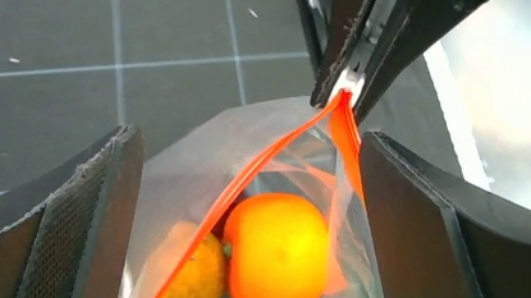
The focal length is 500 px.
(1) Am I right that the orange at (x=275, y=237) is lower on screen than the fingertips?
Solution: Yes
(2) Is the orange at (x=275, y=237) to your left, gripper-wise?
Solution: No
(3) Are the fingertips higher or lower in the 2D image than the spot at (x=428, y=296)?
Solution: Higher
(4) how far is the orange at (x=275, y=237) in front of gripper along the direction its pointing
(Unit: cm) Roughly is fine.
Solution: 3
